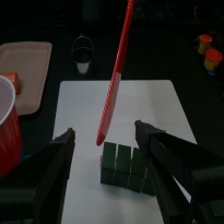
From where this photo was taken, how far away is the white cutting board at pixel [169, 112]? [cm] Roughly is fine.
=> 36 centimetres
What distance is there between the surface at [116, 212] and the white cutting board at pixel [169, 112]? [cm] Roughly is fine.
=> 19 centimetres
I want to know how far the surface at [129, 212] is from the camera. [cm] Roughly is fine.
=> 25 centimetres
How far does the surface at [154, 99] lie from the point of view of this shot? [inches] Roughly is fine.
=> 15 inches
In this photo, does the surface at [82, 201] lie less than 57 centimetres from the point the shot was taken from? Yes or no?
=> Yes
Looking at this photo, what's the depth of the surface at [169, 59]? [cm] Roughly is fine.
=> 46 centimetres
